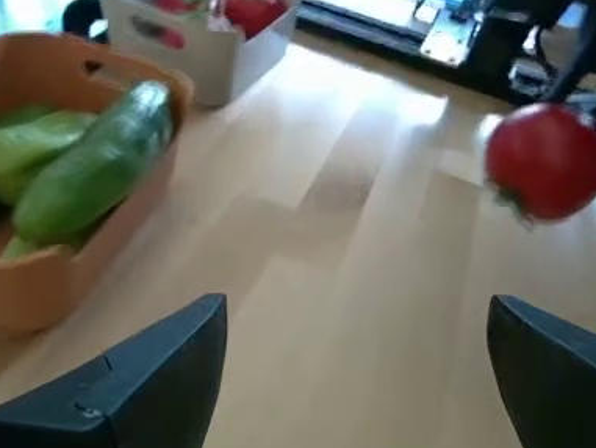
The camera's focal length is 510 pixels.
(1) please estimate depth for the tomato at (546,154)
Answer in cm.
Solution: 28.2 cm
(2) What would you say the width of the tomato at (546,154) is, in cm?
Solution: 6.8 cm
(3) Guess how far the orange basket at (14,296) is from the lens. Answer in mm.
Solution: 252 mm
